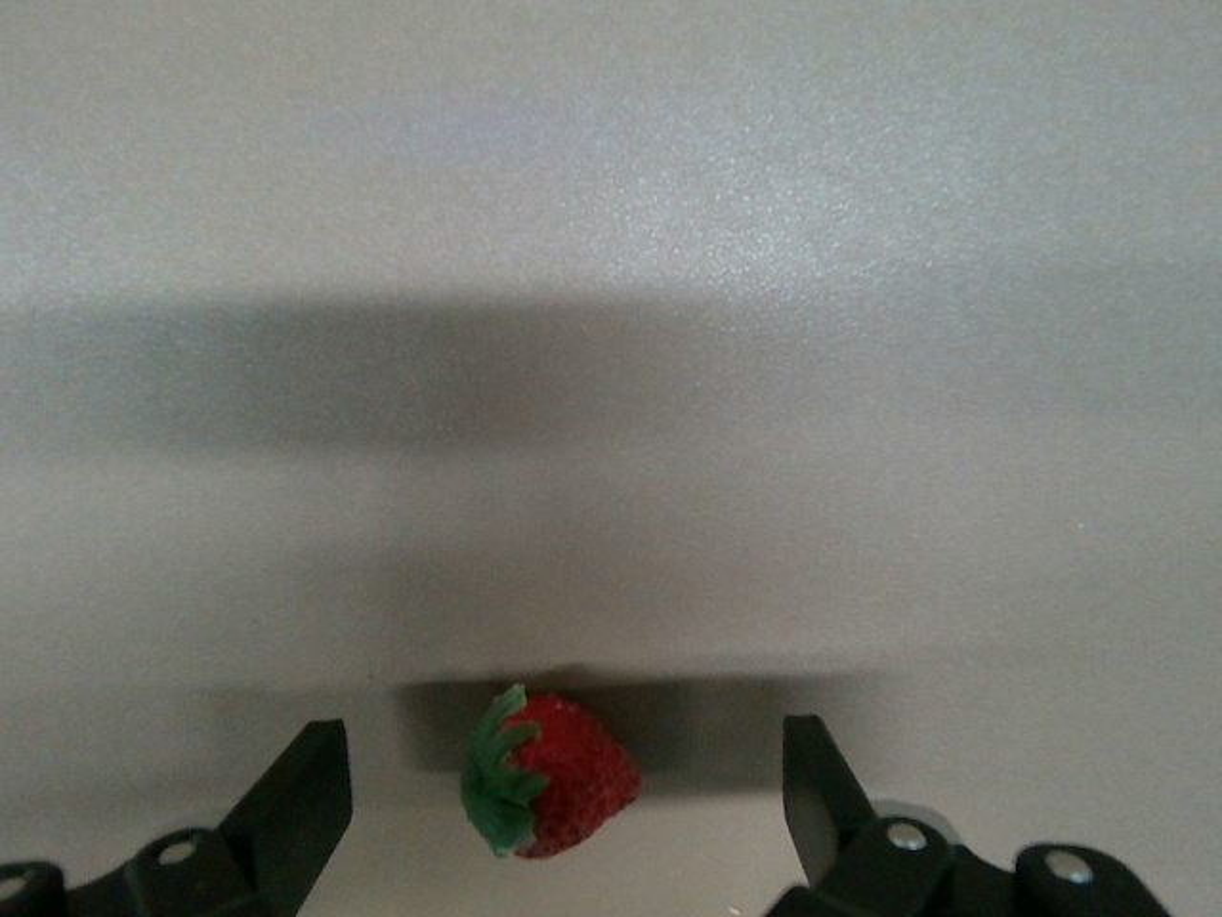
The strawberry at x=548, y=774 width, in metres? I'd put it at 0.030 m.
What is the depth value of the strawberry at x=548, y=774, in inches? 5.6 in from the camera.
